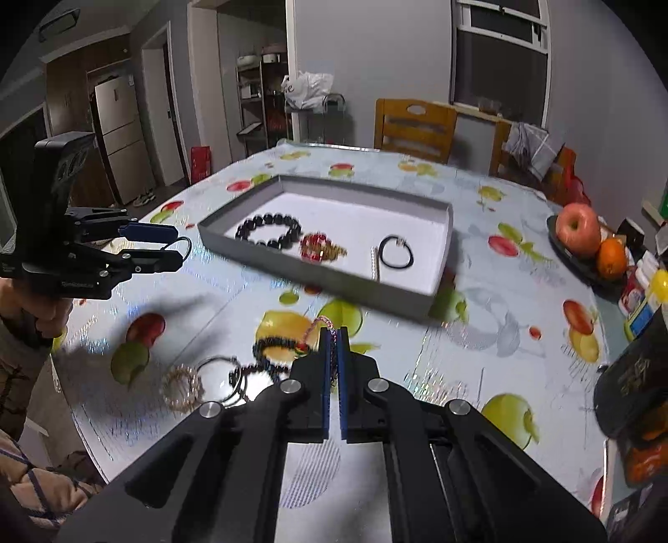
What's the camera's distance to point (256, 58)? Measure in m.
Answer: 1.764 m
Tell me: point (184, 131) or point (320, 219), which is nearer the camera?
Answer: point (320, 219)
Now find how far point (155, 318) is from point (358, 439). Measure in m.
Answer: 0.256 m
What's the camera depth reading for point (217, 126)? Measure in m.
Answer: 2.059 m
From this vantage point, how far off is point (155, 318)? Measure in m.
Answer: 0.229 m
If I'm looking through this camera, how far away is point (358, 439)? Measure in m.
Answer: 0.068 m
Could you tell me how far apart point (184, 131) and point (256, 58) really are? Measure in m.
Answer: 1.043 m
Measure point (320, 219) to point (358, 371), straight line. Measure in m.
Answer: 0.295 m
